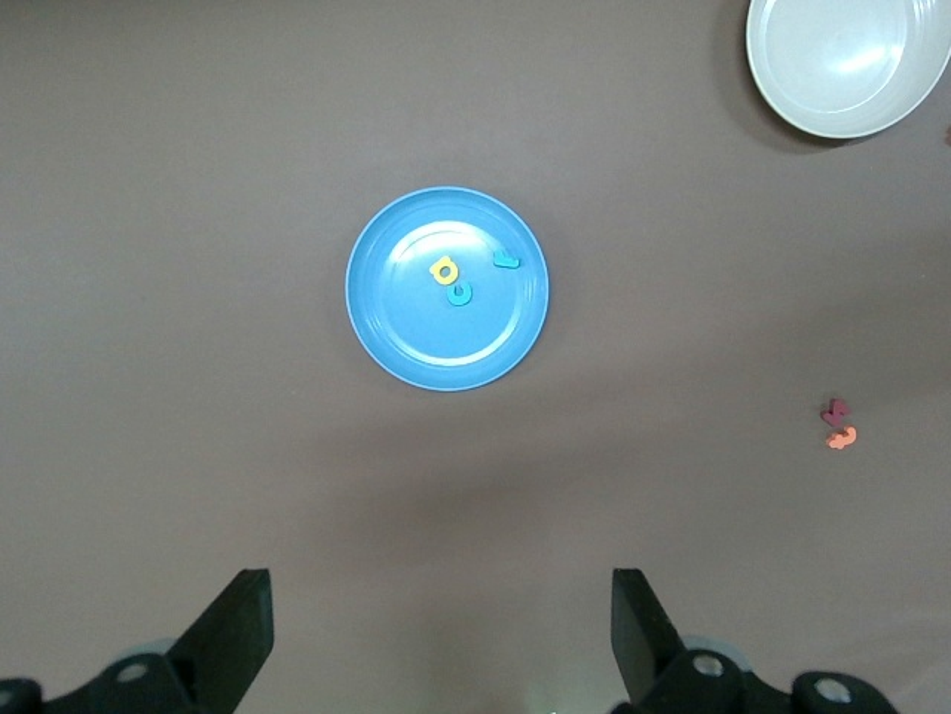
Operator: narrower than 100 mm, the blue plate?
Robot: no
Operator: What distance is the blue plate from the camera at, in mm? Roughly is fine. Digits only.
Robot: 570
